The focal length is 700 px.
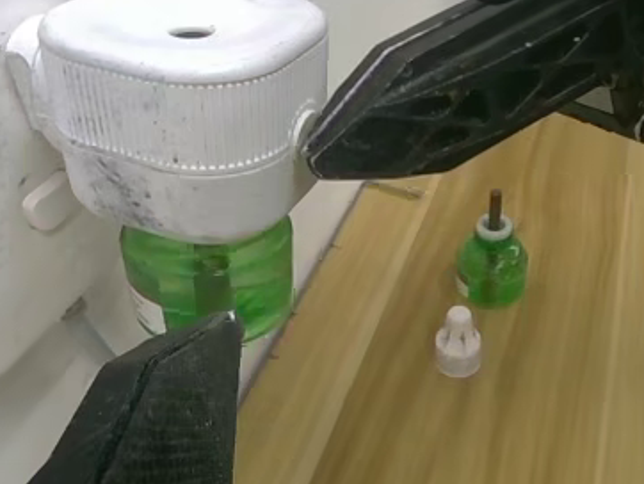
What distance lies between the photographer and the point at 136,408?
0.246 ft

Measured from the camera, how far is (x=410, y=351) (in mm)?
397

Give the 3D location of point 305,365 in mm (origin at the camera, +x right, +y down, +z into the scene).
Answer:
(-9, 69, 395)

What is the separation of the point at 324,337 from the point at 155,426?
1.098 feet

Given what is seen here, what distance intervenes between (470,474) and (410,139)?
0.809 feet

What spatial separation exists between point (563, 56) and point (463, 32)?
2.3 cm

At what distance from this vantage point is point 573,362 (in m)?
0.383

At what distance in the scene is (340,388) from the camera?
38.2cm

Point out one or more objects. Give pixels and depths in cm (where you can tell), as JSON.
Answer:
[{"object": "spare green bottle", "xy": [491, 262], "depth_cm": 40.4}, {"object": "small clear cap", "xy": [456, 340]}]

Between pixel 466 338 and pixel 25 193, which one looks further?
pixel 466 338

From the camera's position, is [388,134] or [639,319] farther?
[639,319]

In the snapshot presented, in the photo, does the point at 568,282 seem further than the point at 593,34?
Yes

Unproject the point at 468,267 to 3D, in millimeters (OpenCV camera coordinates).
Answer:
(88, 16, 415)

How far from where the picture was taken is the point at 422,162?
14.2cm

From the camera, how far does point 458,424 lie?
1.177 feet

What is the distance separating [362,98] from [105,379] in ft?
0.252

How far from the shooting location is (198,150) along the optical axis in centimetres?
14.2

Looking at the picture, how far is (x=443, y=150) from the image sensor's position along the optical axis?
14.2cm
